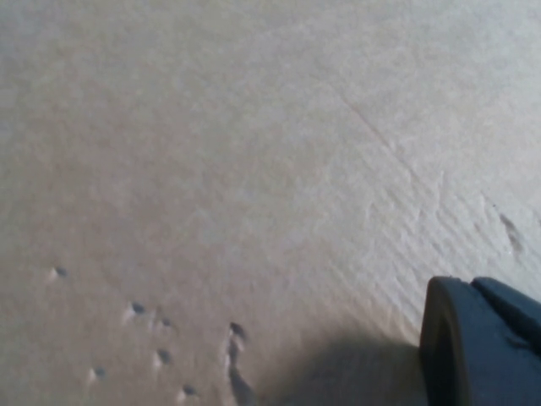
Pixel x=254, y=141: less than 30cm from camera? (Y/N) Y
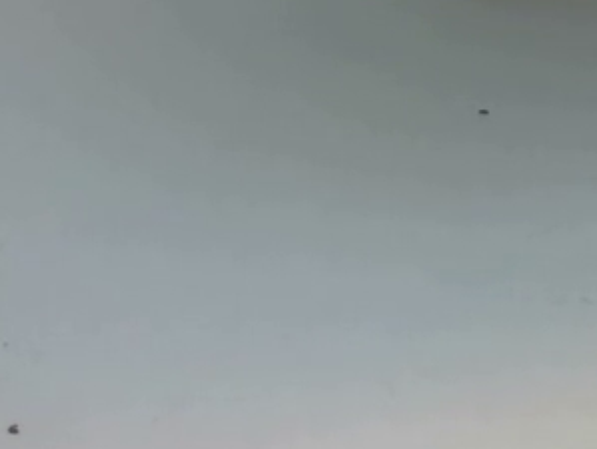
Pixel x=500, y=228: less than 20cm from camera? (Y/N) N
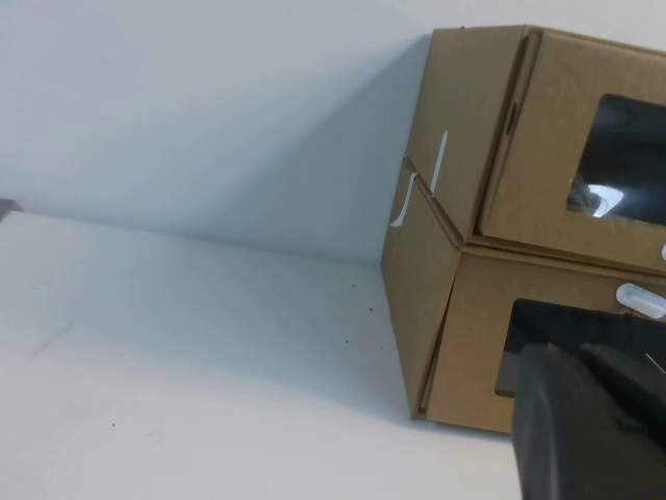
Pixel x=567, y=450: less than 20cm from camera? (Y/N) Y
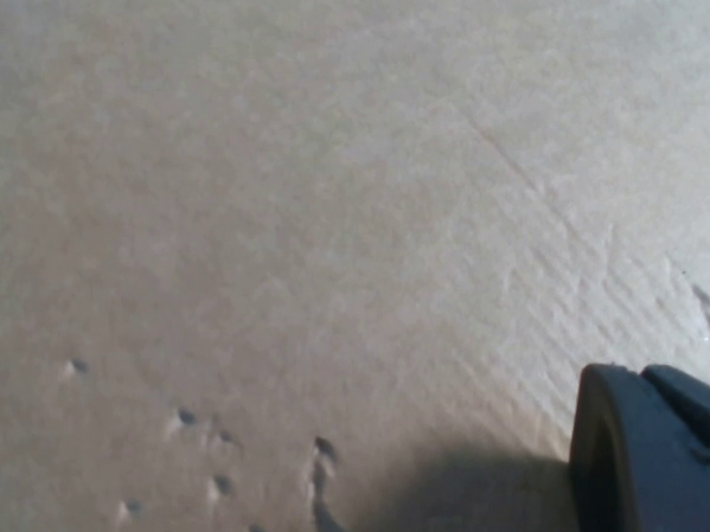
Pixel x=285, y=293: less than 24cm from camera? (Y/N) Y
